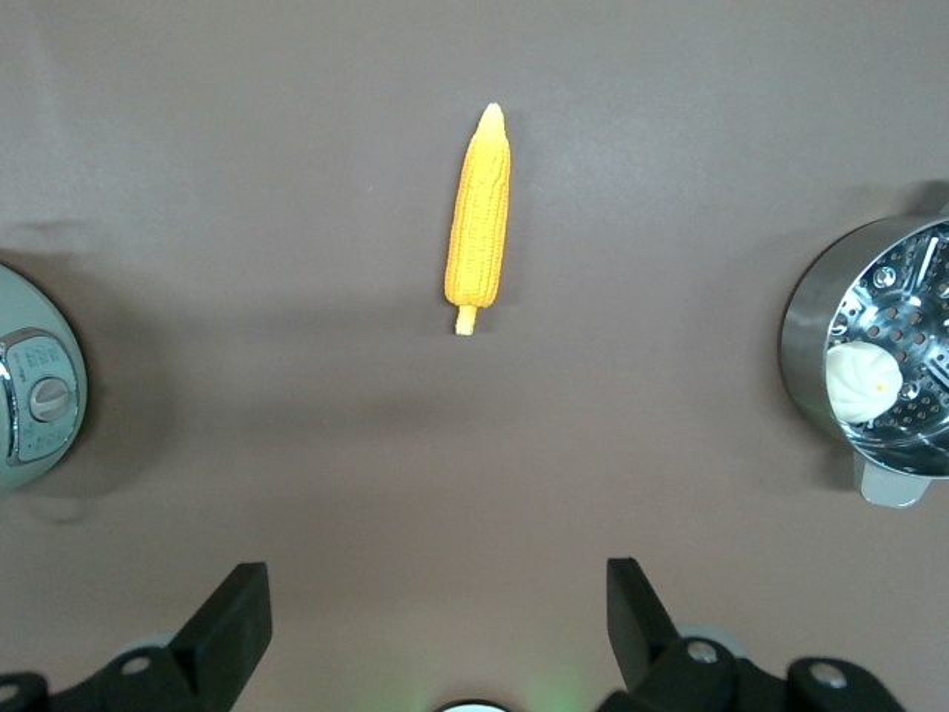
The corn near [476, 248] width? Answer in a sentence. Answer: The width across the corn near [476, 248] works out to 5 cm.
